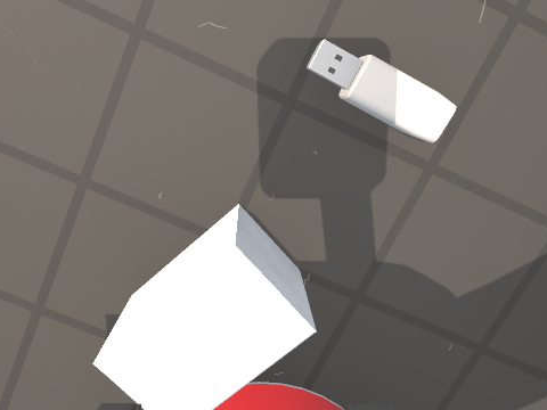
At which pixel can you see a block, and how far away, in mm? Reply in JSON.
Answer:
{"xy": [209, 320], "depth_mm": 101}

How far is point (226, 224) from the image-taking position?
12.1 cm

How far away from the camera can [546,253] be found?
0.467 feet

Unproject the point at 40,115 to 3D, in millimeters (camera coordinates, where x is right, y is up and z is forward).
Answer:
(-67, 26, 123)

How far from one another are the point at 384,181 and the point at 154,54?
7.6 centimetres

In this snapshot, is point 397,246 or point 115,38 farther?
point 397,246

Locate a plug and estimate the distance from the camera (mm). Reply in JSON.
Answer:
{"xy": [383, 91], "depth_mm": 114}

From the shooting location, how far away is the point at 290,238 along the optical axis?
137 millimetres

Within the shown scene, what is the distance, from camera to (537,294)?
5.75 inches

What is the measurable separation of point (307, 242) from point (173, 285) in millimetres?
46

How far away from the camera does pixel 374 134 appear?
0.426 feet

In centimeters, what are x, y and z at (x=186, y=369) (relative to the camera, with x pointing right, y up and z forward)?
(-2.1, -4.0, 10.5)

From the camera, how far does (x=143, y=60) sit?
0.121 metres

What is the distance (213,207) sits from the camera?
13.3 centimetres

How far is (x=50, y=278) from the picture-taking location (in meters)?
0.136

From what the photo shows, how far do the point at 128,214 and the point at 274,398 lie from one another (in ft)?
0.241
